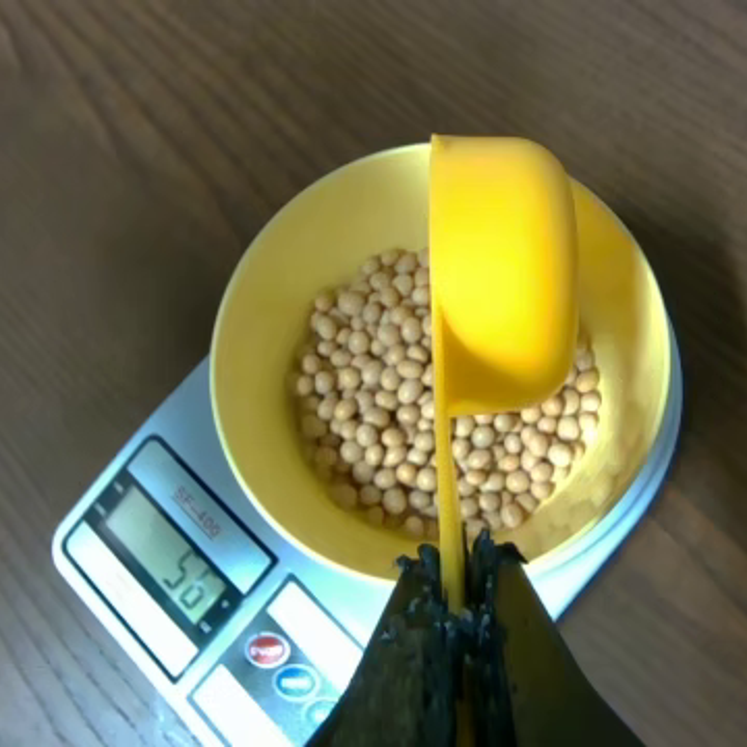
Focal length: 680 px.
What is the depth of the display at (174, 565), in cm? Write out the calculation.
Physical size ≈ 5.0 cm
Opposite edges: (119, 502), (210, 605)
Apparent size = √((210 - 119)² + (605 - 502)²) = 137 px
Distance from the camera = focal length × physical size / apparent size = 680 × 5.0 / 137 = 24.8 cm
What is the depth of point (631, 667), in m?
0.223
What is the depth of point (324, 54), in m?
0.305
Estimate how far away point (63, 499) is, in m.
0.264
